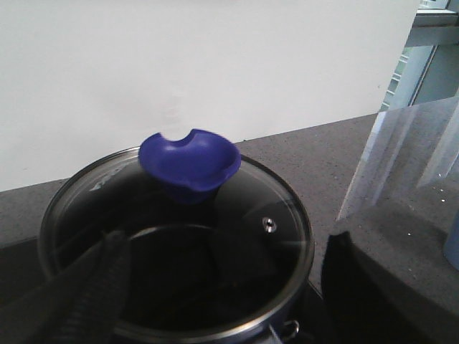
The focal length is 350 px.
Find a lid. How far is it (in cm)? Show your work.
Location: (217, 261)
Edge pixels: (42, 231), (312, 252)
Size in the image = sqrt((312 - 42)^2 + (252 - 231)^2) = 271 px
Physical size: about 16.2 cm
Depth = focal length * physical size / size in the image = 350 * 16.2 / 271 = 20.9 cm
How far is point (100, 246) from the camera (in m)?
0.096
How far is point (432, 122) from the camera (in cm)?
74.6
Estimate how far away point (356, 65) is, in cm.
64.5
